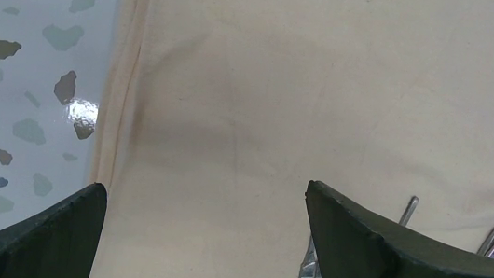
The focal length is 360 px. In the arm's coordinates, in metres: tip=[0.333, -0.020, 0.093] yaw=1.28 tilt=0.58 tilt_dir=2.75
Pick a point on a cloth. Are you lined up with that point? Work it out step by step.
Cloth: at (327, 40)
Going straight down, the gripper lands at: (203, 133)
Error right in the image ~ 0.073 m
Error up in the image ~ 0.056 m
Image right, in the arm's axes = (cos(yaw), sin(yaw)) = (cos(1.28), sin(1.28)) = (0.287, 0.958)
Image up, in the arm's axes = (-sin(yaw), cos(yaw)) = (-0.958, 0.287)
Move = error right * image right + error up * image up = 0.073 * (0.287, 0.958) + 0.056 * (-0.958, 0.287) = (-0.033, 0.086) m
New position = tip + move = (0.333, -0.020) + (-0.033, 0.086) = (0.300, 0.066) m
Length of the move = sqrt((-0.033)**2 + 0.086**2) = 0.092 m
Lined up (within 0.02 m)? 0.092 >= 0.02, so no
